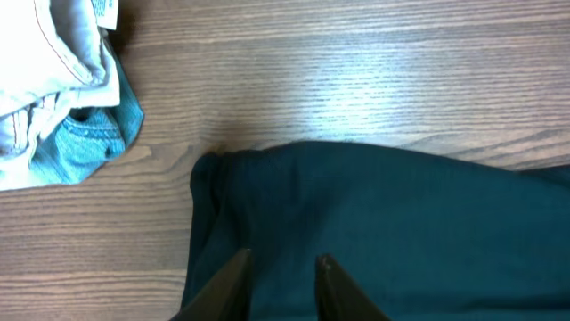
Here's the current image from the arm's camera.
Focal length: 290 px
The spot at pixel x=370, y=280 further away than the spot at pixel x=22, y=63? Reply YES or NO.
YES

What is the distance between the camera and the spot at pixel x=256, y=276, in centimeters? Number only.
27.4

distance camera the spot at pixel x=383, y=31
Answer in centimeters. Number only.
25.0

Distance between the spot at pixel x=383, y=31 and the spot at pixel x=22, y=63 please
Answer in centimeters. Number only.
25.9

